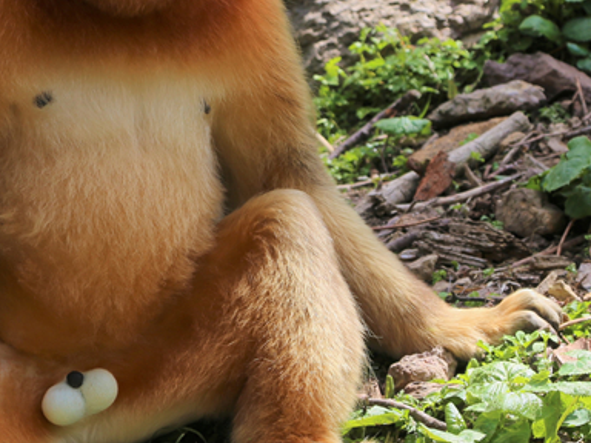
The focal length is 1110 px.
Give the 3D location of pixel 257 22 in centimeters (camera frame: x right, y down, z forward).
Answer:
(-11, -57, 316)

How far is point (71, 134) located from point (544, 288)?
5.02 feet

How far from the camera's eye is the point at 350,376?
121 inches

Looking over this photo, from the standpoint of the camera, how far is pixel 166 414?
3.15 metres

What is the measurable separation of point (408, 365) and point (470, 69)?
5.36ft

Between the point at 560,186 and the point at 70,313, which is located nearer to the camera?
the point at 70,313

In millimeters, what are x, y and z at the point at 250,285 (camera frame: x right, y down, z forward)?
(-126, 173, 3058)

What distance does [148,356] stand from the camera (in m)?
3.13

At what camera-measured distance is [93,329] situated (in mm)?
3072

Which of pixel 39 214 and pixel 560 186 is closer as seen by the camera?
pixel 39 214

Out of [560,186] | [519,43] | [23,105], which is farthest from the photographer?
[519,43]

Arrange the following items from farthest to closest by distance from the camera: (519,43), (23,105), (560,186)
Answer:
(519,43), (560,186), (23,105)

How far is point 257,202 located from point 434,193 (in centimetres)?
105

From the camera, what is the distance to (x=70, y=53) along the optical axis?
113 inches

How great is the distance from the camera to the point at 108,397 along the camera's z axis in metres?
3.03

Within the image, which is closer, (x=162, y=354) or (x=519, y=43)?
(x=162, y=354)

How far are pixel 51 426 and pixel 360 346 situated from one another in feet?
2.87

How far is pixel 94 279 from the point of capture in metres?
2.99

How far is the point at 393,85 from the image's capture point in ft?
14.4

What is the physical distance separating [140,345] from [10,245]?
472 millimetres

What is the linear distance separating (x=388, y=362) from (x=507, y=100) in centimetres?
126

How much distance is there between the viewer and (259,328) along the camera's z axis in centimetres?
305

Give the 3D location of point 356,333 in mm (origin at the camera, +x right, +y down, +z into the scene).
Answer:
(159, 301, 3106)
